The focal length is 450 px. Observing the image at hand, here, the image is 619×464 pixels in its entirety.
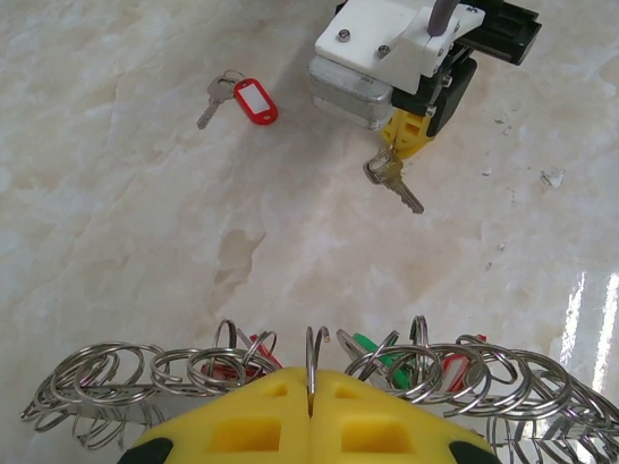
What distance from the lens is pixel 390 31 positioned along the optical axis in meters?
0.195

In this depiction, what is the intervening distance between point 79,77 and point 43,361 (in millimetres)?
243

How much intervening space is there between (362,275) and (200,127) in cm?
17.3

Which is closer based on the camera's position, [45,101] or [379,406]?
[379,406]

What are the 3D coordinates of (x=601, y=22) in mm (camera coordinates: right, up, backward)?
(232, 167, -351)

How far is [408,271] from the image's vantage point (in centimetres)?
27.7

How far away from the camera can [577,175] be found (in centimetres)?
29.4

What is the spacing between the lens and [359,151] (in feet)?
1.051

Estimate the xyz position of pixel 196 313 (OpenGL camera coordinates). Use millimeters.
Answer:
(-71, -51, -279)

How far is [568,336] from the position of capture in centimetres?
25.1

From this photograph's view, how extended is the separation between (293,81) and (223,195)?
114 mm

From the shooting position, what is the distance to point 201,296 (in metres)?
0.284

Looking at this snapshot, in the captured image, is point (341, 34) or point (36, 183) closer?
point (341, 34)

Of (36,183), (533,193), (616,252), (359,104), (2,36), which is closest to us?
(359,104)

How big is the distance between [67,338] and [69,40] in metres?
0.284

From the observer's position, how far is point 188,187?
322 millimetres

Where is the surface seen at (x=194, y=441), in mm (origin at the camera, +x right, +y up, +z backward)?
(-17, -30, -64)

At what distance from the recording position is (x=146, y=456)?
0.060 m

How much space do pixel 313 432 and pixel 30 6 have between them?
0.528 meters

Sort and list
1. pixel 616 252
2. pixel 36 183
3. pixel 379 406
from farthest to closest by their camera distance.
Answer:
pixel 36 183 → pixel 616 252 → pixel 379 406

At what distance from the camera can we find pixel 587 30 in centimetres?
34.8

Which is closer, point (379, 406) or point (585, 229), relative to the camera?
point (379, 406)

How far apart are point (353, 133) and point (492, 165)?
0.327ft
